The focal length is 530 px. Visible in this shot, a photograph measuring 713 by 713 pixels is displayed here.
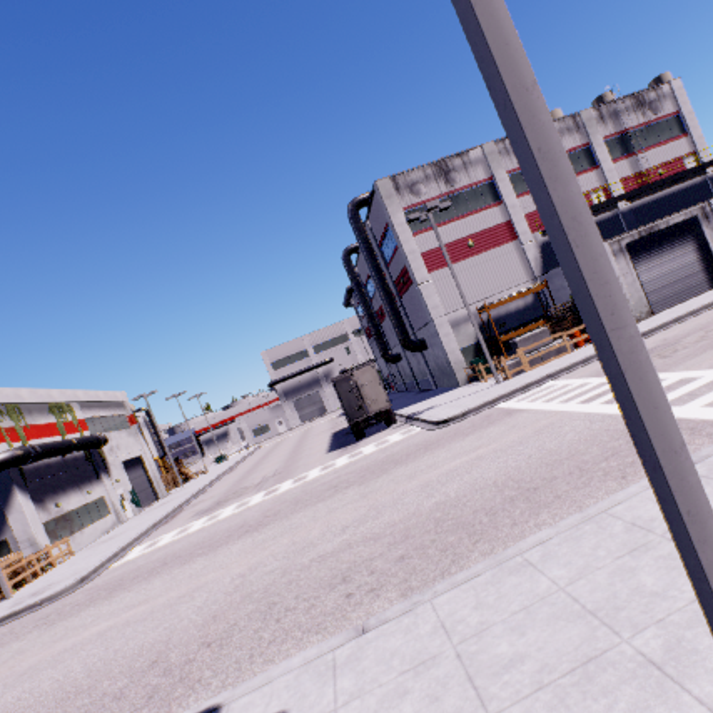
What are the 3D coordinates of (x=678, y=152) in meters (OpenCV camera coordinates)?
(24.35, -15.35, 37.60)

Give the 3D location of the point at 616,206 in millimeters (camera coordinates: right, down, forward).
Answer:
(19042, -10930, 36818)

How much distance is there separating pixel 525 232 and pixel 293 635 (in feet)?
110

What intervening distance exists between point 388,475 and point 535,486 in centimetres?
801

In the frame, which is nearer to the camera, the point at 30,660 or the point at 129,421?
the point at 30,660

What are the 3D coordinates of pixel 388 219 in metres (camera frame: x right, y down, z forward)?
(2.39, -9.31, 36.45)

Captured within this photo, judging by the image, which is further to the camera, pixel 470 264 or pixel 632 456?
pixel 470 264

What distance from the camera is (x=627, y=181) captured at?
1464 inches

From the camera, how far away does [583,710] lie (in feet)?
12.3

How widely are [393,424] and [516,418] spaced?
1525 centimetres

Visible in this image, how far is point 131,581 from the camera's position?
18.5 m

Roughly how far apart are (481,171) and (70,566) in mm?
33468

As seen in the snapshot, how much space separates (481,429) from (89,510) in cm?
3249

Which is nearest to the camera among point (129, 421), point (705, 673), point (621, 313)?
point (621, 313)

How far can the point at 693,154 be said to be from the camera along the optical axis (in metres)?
34.1

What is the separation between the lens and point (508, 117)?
8.74 feet

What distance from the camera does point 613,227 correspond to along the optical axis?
121 feet

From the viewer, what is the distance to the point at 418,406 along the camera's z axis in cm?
3427

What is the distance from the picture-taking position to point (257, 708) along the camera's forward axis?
6037 mm

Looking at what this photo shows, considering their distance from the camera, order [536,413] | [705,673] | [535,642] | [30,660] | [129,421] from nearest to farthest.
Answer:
[705,673], [535,642], [30,660], [536,413], [129,421]

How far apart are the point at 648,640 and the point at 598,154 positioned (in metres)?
40.0

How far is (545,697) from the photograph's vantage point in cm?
409

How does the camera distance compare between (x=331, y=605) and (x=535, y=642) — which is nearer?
(x=535, y=642)
